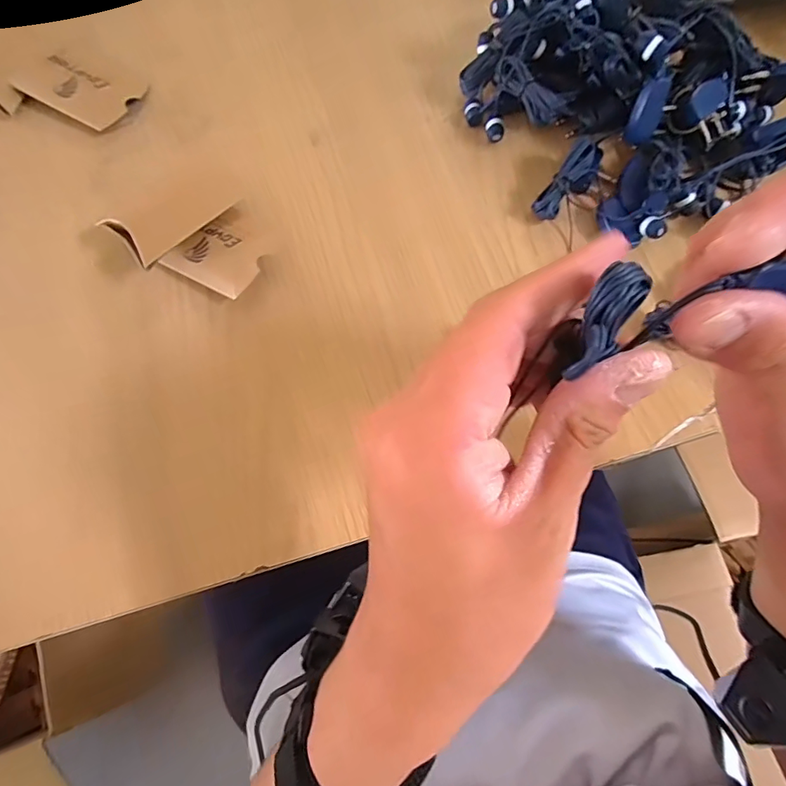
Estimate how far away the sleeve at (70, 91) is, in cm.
33.8
